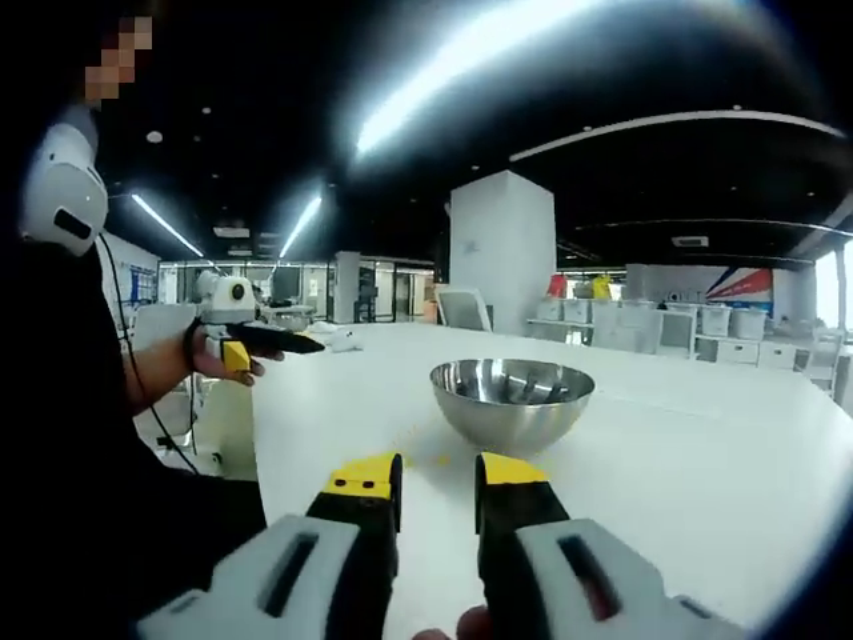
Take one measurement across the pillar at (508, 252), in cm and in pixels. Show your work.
Physical size ≈ 149.3 cm
Endpoints: (449, 252), (555, 252)
Apparent size = 555 - 449 = 106 px
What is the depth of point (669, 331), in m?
1.584
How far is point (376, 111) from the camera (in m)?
2.174
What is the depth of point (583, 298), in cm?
257.1
